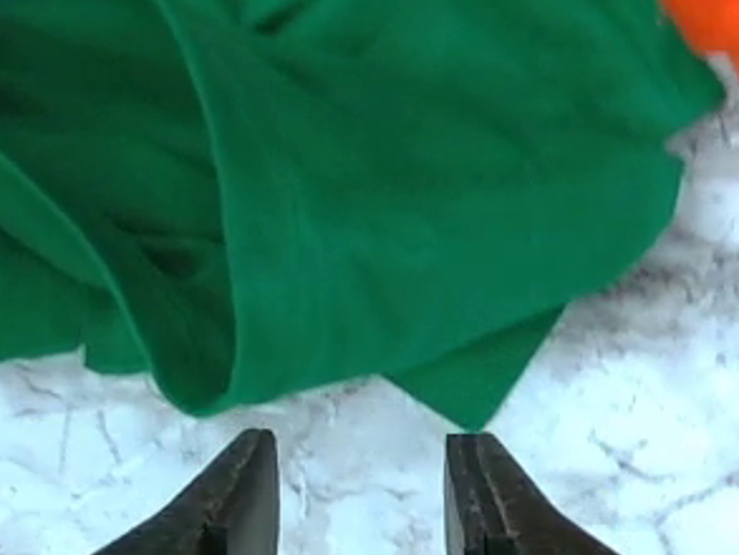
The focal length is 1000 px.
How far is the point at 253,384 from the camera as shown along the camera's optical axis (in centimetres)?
28.7

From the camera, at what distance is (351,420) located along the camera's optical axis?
39.8 cm

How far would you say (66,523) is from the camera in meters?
0.442

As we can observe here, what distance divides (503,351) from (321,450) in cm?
8.9

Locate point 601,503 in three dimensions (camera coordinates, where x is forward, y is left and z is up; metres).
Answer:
(0.357, -0.085, -0.083)

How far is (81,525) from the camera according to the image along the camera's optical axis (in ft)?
1.441

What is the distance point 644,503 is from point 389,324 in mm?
121

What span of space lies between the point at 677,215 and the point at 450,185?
8.7 centimetres

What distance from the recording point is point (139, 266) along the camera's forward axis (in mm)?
311

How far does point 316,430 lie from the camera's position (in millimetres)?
403

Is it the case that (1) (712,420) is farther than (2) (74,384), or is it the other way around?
(2) (74,384)

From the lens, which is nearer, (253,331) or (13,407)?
(253,331)

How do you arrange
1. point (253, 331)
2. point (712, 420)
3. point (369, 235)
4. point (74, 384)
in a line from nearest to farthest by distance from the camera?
point (253, 331), point (369, 235), point (712, 420), point (74, 384)

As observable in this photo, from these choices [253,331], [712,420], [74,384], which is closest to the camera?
[253,331]

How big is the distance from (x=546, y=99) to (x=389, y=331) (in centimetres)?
11.8

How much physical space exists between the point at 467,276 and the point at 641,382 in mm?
84

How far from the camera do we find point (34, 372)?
1.505 ft

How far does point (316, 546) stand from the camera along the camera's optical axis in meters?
0.397

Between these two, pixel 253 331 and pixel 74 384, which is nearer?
pixel 253 331

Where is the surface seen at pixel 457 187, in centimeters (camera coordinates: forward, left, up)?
(34.5, -3.1, 3.1)

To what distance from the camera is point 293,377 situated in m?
0.296

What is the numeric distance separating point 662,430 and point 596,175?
0.310ft

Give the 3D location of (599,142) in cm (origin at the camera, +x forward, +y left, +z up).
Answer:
(35.8, -8.3, 4.8)
